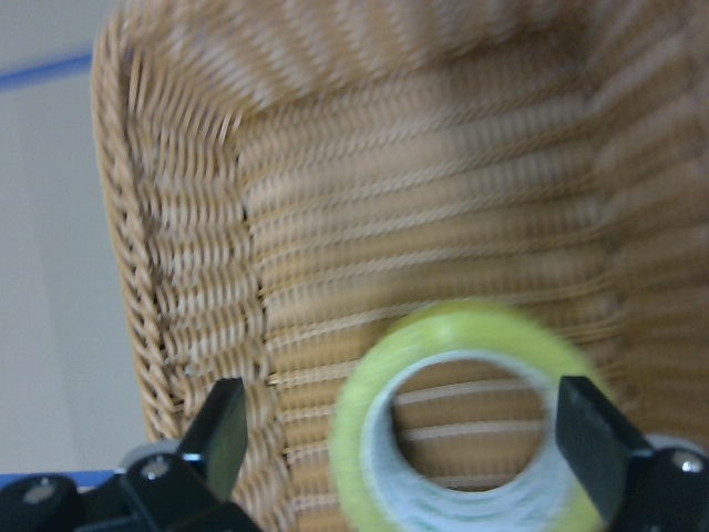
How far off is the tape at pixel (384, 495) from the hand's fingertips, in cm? The fingertips are 8.7 cm from the tape at pixel (384, 495).
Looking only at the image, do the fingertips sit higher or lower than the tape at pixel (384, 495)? The fingertips are higher in the image.
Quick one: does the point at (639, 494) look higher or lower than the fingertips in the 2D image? The point at (639, 494) is lower in the 2D image.
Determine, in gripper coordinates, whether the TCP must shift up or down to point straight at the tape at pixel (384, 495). In the tool frame, the vertical direction toward the tape at pixel (384, 495) is down.
